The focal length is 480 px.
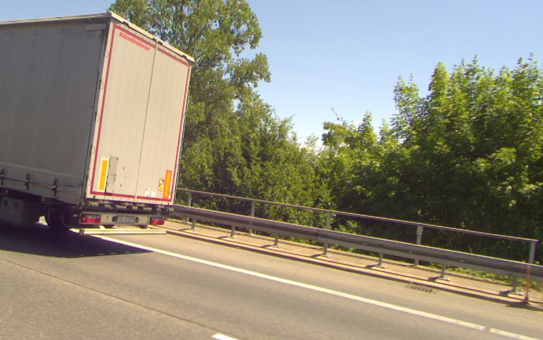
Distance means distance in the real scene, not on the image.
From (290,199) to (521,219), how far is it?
630cm

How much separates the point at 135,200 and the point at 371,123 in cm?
1441

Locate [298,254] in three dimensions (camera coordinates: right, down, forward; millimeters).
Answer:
(622, 2009, 11957)

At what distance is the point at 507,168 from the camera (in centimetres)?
1391

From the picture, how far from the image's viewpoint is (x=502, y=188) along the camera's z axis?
13156 mm

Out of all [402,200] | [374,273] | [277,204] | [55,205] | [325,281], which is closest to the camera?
[55,205]

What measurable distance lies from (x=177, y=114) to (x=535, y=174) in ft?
35.3

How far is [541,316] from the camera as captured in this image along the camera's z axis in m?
9.25

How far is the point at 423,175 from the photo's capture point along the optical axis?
48.9 feet

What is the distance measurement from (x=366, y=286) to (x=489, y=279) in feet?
12.6

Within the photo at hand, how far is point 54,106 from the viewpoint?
792cm

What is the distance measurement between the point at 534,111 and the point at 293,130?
23.3 ft

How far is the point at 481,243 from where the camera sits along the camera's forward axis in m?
14.8

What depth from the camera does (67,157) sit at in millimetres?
7652

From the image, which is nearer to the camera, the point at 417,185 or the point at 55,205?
the point at 55,205

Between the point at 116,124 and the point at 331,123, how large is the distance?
16.2 meters

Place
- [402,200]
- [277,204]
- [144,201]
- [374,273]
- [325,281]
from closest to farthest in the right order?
1. [144,201]
2. [325,281]
3. [374,273]
4. [277,204]
5. [402,200]

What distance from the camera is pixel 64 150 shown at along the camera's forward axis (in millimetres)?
7749

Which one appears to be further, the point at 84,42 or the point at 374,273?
the point at 374,273

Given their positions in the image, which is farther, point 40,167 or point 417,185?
point 417,185

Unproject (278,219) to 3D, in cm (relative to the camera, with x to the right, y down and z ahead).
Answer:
(20, 150, 1514)

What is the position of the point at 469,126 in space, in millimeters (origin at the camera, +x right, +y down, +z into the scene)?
(5688, -1209, 15022)

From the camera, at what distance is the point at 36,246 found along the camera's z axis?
26.3 ft
